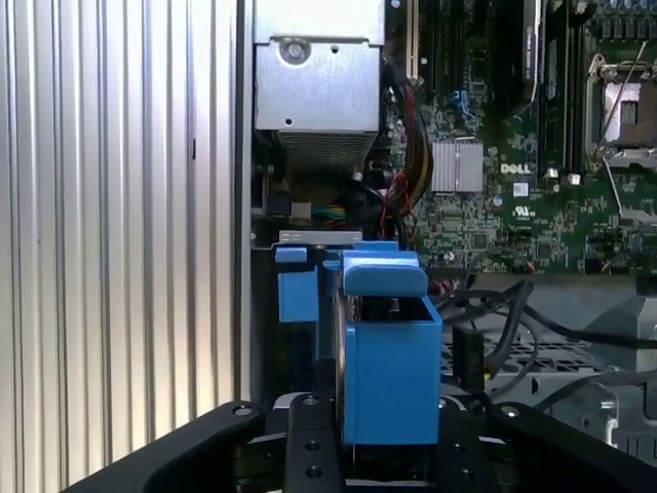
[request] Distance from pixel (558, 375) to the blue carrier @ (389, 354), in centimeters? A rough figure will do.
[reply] about 24 centimeters
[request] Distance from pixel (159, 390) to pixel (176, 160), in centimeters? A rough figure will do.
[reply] about 21 centimeters
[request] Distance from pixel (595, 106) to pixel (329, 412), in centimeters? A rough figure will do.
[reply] about 38 centimeters
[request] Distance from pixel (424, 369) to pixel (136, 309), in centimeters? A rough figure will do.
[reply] about 33 centimeters
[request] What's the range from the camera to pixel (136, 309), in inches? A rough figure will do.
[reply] about 14 inches
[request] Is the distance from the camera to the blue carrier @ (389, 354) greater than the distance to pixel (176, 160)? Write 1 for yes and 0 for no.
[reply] 0
